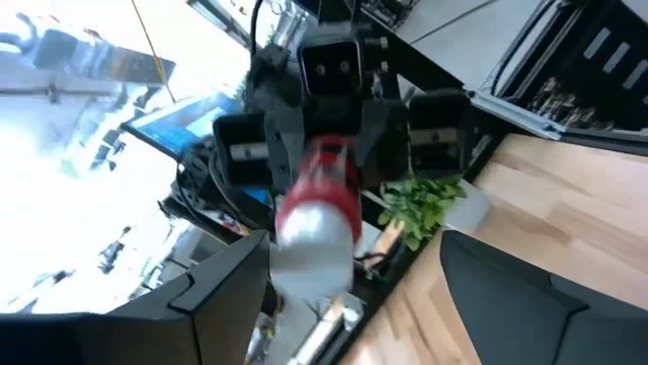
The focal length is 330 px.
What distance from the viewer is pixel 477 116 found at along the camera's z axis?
1.669ft

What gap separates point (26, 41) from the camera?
8.714 feet

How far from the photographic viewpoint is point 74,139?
3.55 m

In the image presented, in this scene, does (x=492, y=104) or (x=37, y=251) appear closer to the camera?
(x=492, y=104)

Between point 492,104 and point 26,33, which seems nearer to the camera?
point 492,104

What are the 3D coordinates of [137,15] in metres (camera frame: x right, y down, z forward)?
(-1.973, -1.767, 3.374)

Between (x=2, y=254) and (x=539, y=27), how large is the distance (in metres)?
4.64

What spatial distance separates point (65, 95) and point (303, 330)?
3425 millimetres

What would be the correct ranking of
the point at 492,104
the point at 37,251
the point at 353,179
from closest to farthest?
the point at 353,179, the point at 492,104, the point at 37,251

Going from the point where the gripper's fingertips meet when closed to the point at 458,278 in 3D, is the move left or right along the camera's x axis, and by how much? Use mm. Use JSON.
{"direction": "right", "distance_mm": 28}

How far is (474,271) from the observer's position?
0.09 meters

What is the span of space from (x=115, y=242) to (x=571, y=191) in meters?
5.04

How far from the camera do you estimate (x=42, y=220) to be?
11.542 ft

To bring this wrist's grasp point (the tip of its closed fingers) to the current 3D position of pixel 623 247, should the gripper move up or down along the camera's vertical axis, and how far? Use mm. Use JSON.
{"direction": "down", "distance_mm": 35}

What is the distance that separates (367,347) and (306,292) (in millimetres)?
526

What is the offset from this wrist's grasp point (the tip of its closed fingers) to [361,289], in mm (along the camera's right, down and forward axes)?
(54, 170, 488)

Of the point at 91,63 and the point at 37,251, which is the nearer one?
the point at 91,63

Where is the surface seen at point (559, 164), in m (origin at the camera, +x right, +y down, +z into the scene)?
(0.282, -0.025, 0.394)

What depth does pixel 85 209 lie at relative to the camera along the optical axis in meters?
3.91

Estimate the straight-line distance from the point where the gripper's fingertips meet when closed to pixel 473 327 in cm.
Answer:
4.1

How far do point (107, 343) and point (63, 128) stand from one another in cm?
436.3

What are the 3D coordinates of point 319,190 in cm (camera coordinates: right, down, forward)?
(-0.3, 0.2, 11.6)

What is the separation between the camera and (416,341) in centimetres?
45.9

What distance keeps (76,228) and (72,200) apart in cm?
38.0

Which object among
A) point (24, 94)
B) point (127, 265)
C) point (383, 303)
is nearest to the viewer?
point (383, 303)

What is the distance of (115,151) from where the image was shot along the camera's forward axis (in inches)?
154.68

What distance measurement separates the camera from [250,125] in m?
0.24
